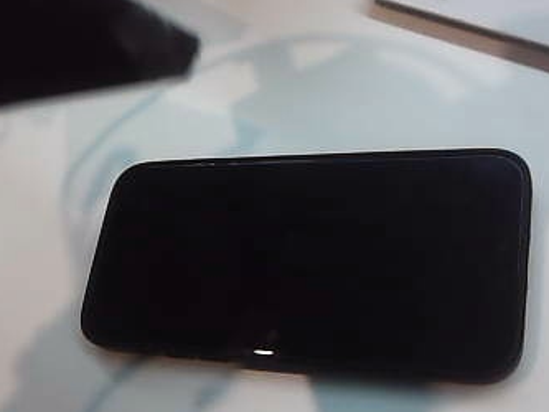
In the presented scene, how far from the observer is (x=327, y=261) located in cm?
26.7

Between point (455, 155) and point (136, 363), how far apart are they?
14.1cm

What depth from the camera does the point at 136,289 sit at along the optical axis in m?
0.29

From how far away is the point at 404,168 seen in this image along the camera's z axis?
0.27m

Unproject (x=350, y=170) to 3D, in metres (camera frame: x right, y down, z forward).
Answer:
(0.028, -0.013, 0.280)

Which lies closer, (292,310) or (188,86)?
(292,310)

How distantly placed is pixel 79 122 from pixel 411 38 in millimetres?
154

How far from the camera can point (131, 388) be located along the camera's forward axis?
28.0 cm

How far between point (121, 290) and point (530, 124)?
162mm

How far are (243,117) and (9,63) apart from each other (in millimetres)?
169

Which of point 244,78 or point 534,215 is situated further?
point 244,78

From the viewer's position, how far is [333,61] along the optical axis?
0.32m

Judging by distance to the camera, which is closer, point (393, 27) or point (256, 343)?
point (256, 343)

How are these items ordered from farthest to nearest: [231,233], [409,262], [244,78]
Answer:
[244,78]
[231,233]
[409,262]

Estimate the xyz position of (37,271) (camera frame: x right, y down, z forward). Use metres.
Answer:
(-0.104, 0.028, 0.322)

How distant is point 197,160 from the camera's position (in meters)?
0.31

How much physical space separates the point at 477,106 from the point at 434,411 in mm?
112

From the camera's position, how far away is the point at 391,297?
0.25 meters

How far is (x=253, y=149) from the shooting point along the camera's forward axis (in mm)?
310

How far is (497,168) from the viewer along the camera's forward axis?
26.1 cm

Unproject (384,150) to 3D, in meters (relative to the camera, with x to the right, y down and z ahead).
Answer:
(0.041, -0.020, 0.288)

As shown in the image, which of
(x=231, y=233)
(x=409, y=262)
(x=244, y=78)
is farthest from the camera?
(x=244, y=78)

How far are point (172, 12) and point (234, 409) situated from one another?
196 millimetres
